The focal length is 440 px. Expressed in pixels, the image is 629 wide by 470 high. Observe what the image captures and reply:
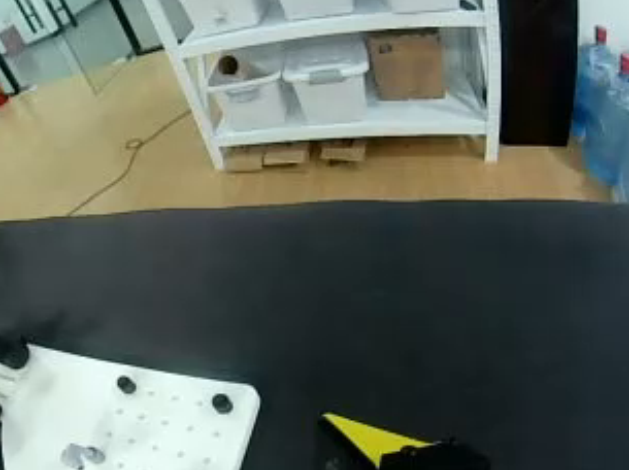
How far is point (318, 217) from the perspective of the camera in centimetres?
40.7

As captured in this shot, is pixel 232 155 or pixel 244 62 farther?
pixel 232 155

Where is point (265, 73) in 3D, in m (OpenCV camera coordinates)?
(-0.158, -0.614, 1.580)

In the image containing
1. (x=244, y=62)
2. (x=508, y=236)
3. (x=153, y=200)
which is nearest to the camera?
(x=508, y=236)

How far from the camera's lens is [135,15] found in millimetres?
3151

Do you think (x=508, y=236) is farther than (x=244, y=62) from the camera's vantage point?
No

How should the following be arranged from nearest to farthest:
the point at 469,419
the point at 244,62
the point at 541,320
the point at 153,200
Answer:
the point at 469,419 → the point at 541,320 → the point at 244,62 → the point at 153,200

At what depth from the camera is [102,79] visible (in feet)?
10.30

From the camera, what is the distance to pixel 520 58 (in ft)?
4.59

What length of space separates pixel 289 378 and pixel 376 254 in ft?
0.42

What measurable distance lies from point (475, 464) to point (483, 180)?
5.316 feet

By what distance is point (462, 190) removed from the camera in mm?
1533

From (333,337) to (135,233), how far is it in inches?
9.78

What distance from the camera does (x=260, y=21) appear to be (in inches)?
55.80

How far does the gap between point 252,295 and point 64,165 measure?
7.713ft

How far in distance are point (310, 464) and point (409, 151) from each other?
5.309 ft

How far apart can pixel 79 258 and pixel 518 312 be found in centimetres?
42.8

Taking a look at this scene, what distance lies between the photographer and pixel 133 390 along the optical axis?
288 millimetres

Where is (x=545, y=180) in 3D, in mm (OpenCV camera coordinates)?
(906, -216, 1498)

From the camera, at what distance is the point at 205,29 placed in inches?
56.29

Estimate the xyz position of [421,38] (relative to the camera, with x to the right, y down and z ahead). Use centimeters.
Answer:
(44.4, -71.7, 148.5)

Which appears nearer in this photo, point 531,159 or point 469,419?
point 469,419

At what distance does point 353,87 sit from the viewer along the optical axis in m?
1.54
